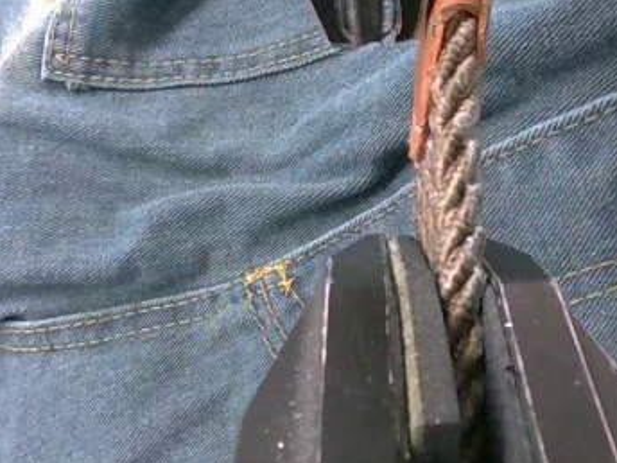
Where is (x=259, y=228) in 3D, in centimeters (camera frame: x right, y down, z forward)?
(-1.5, -0.1, 21.8)

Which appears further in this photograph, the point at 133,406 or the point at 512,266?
the point at 133,406

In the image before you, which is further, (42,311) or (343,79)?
(42,311)

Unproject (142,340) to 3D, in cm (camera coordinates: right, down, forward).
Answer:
(-5.4, 3.6, 24.1)

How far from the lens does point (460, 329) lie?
0.228 feet

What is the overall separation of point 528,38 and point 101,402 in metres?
0.182

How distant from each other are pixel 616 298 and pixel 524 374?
0.297 ft

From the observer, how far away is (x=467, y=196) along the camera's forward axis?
7.4 cm

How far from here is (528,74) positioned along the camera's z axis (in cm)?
16.1

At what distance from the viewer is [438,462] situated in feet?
0.198

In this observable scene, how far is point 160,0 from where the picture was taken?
254mm

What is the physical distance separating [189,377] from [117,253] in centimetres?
5.0

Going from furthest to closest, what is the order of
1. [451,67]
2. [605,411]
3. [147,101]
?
[147,101] > [451,67] > [605,411]

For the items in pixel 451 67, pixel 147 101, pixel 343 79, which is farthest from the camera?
pixel 147 101

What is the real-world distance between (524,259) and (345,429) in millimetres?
30

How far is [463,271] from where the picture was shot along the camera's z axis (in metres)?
0.072

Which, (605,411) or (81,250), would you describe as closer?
(605,411)

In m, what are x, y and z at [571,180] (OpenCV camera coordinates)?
(0.058, -0.011, 0.149)

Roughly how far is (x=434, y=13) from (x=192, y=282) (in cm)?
16.4

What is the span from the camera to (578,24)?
0.493ft

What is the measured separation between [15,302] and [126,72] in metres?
0.092

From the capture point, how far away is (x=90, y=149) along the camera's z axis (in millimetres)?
259

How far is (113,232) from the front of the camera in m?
0.250
